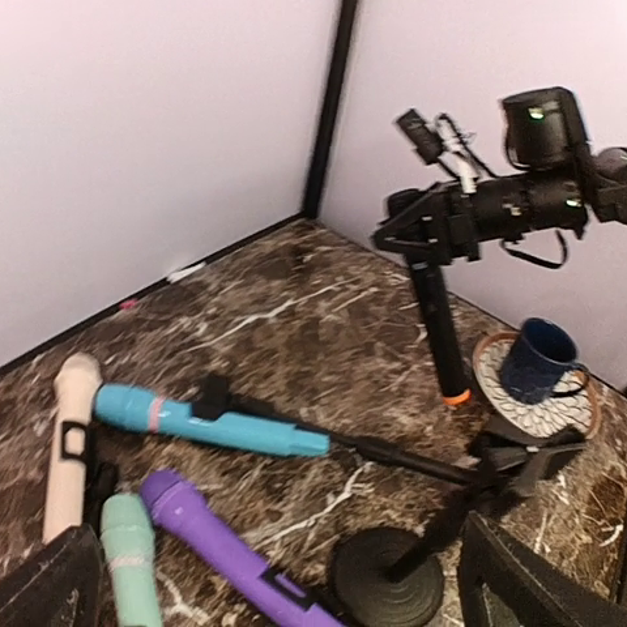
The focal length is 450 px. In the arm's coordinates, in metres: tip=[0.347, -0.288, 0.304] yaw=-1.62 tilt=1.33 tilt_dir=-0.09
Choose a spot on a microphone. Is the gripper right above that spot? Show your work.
Microphone: at (128, 408)
Spot straight below the gripper: below the image
Offset right in the image ≈ -0.110 m
Offset up in the image ≈ 0.237 m
Image right, in the arm's axes = (cos(yaw), sin(yaw)) = (cos(-1.62), sin(-1.62)) = (-0.049, -0.999)
Image up, in the arm's axes = (-sin(yaw), cos(yaw)) = (0.999, -0.049)
Move = offset right × image right + offset up × image up = -0.110 × (-0.049, -0.999) + 0.237 × (0.999, -0.049) = (0.242, 0.098) m
Goal = tip + move = (0.347, -0.288) + (0.242, 0.098) = (0.589, -0.190) m
Length of the move = √(0.242² + 0.098²) = 0.261 m
Lined up (within 0.02 m)? 0.261 ≥ 0.02, so no
